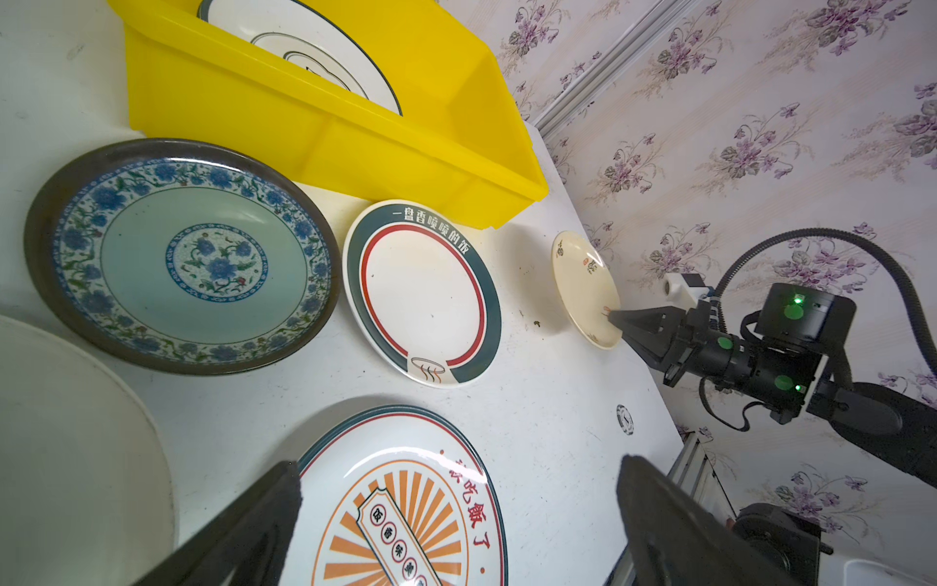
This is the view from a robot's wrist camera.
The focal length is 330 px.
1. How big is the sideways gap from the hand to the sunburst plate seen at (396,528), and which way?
4 centimetres to the left
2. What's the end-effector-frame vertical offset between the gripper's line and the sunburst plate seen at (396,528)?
14 centimetres down
